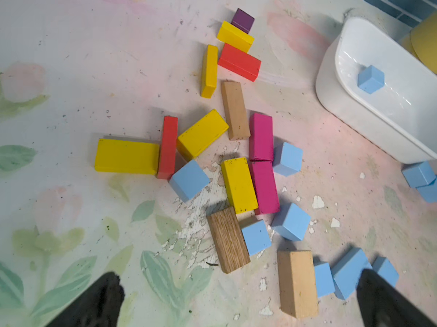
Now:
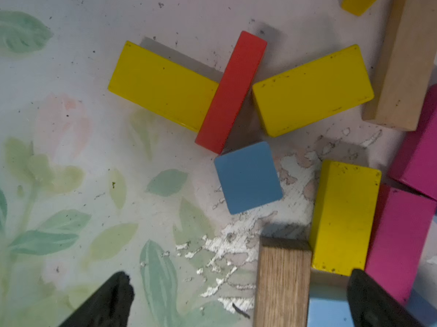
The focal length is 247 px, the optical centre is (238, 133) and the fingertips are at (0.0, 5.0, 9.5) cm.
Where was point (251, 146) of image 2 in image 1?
[187, 164]
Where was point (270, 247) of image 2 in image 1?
[213, 214]
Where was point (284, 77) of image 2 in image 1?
[191, 129]
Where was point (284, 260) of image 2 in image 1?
[222, 216]
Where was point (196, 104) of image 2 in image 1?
[149, 159]
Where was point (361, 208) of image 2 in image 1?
[245, 175]
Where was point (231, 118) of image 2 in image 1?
[173, 157]
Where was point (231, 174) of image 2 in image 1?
[183, 181]
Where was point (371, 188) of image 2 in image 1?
[245, 165]
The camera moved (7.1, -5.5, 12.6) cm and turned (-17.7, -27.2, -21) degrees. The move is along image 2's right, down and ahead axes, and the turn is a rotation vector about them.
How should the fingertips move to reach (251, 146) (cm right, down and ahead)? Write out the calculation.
Match in image 1: (187, 164)
Lens distortion: small
With the camera's turn undone = (187, 164) rotated by (17.7, 27.2, 21) degrees = (312, 88)
Parallax in x = 312 - 251 = 61 px
Pixels from centre = 312 - 238 = 74 px
Depth = (focal length * move right - pixels from centre * move ahead) / parallax = (247 * 7.1 - 74 * 12.6) / 61 = (1753.7 - 932.4) / 61 = 821.3 / 61 = 13.5 cm
Right of the camera = (x - centre x) * depth / focal length = (251 - 238) * 13.5 / 247 = 0.7 cm
Down from the camera = (y - centre y) * depth / focal length = (146 - 133) * 13.5 / 247 = 0.7 cm
From the fingertips = (right, down, depth) - fingertips = (0.7, 0.7, 13.5) - (0.0, 5.0, 9.5) = (0.7, -4.3, 4.0) cm
If I closed now, would that point be between the fingertips? no
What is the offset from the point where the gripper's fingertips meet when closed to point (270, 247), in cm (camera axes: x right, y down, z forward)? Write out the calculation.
Match in image 1: (213, 214)
Lens distortion: small
With the camera's turn undone = (213, 214) rotated by (17.7, 27.2, 21) degrees = (317, 145)
Parallax in y = 145 - 247 = -102 px
Pixels from centre = 145 - 133 = 12 px
Depth = (focal length * move down - pixels from centre * move ahead) / parallax = (247 * (-5.5) - 12 * 12.6) / (-102) = (-1358.5 - 151.2) / (-102) = -1509.7 / (-102) = 14.8 cm
Right of the camera ≈ 2.0 cm
Down from the camera ≈ 6.4 cm
From the fingertips = (right, down, depth) - fingertips = (2.0, 6.4, 14.8) - (0.0, 5.0, 9.5) = (2.0, 1.4, 5.3) cm
If I closed now, would that point be between the fingertips? no
